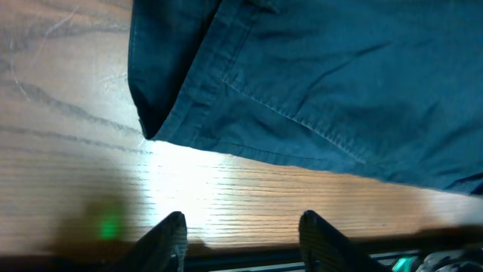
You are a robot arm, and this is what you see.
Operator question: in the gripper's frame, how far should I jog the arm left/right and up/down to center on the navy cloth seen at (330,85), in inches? 2.7 in right; 1.0 in up.
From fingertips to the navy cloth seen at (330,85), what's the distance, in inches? 5.4 in.
